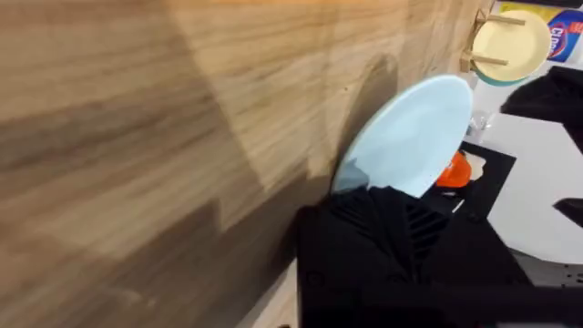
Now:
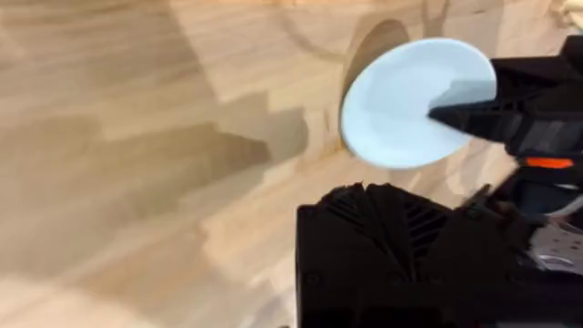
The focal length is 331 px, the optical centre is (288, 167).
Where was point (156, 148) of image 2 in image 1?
[209, 307]
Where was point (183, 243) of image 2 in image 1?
out of view
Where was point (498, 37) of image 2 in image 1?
hidden
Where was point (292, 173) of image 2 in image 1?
hidden
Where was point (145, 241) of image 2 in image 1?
out of view
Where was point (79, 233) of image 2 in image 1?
out of view
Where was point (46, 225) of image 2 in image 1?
out of view
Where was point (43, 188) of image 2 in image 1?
out of view
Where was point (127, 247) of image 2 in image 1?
out of view
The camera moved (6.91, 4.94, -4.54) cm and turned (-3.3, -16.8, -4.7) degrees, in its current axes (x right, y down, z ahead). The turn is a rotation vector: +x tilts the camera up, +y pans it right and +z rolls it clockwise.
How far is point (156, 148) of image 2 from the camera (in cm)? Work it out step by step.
Same point in image 1: (209, 307)
Lens distortion: small
With the camera's turn undone = (209, 307) rotated by (3.3, 16.8, 4.7) degrees = (298, 279)
Shift in x = 298 - 156 = 142 px
Pixels from centre = 298 - 288 = 10 px
Depth = (focal length * move right - pixels from centre * move ahead) / shift = (331 * 6.91 - 10 * (-4.54)) / 142 = (2287.21 - (-45.4)) / 142 = 2332.61 / 142 = 16.4 cm
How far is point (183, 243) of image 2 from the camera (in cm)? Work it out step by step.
Same point in image 1: out of view, so can't triangulate
Depth ~ 20.7 cm
